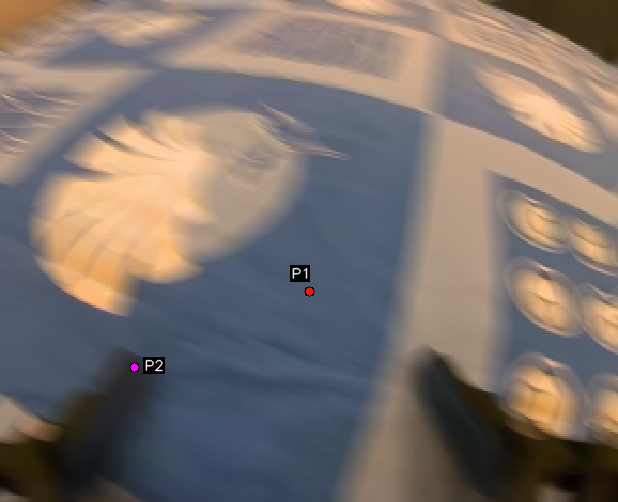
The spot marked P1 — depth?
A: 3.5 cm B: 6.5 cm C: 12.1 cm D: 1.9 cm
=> C
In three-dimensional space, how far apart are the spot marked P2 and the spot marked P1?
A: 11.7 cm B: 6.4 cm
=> B
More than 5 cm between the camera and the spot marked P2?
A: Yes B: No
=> A
